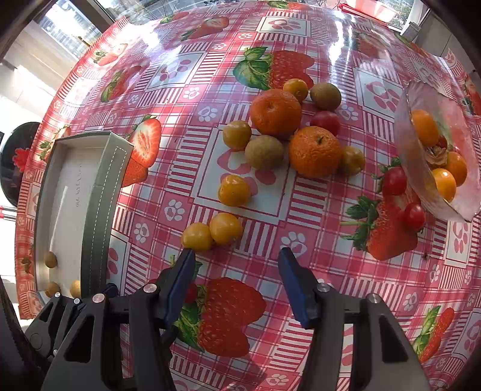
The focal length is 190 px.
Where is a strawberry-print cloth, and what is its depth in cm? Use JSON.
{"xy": [176, 78], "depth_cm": 17.9}
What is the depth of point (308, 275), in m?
0.080
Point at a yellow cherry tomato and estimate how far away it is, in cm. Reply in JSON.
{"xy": [226, 228], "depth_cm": 12.0}
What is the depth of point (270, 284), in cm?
12.4
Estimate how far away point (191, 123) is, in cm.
16.1
